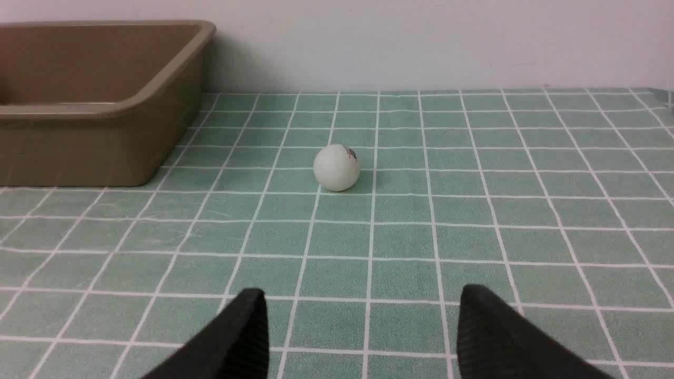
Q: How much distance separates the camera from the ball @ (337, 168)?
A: Estimated at 0.401 metres.
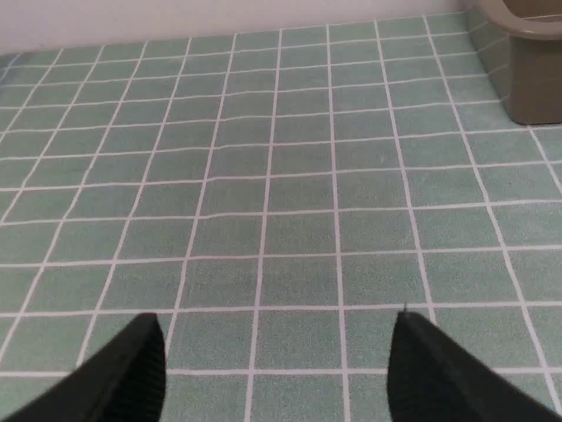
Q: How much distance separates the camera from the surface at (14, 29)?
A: Estimated at 0.585 metres.
